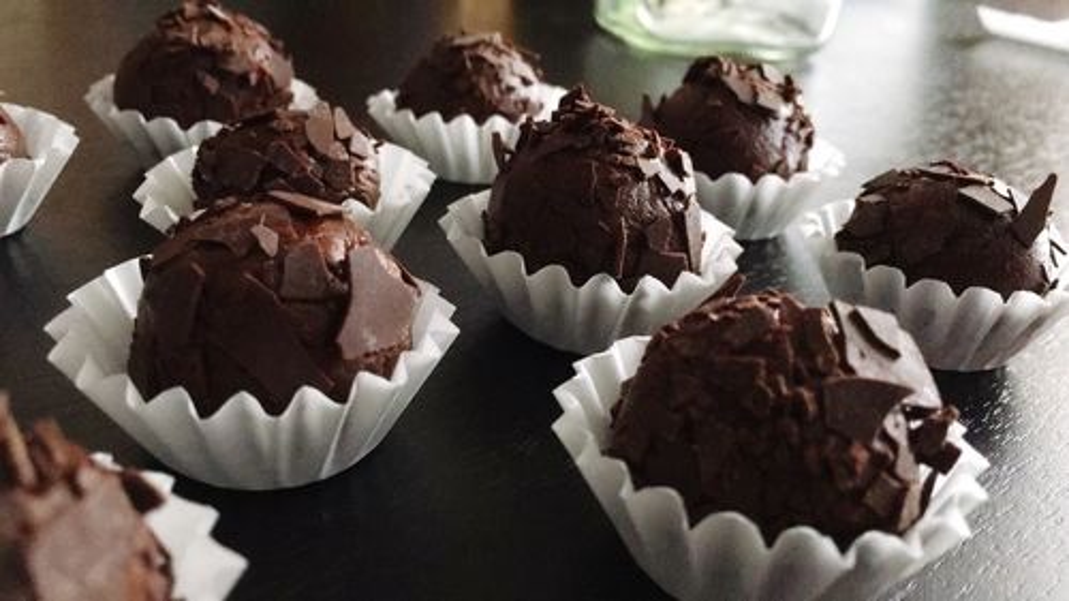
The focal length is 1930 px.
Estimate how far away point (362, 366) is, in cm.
20.9
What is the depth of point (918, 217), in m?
0.241
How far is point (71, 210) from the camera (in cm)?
27.2
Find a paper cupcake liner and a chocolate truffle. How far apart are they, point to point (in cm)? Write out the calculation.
Paper cupcake liner: at (238, 418), depth ≈ 20.4 cm
Chocolate truffle: at (787, 418), depth ≈ 18.9 cm
Difference in the image plane ≈ 5.6 cm
Depth difference = 20.4 − 18.9 = 1.5 cm
Straight-line distance = √(difference in the image plane² + depth difference²) = √(5.6² + 1.5²) = 5.8 cm
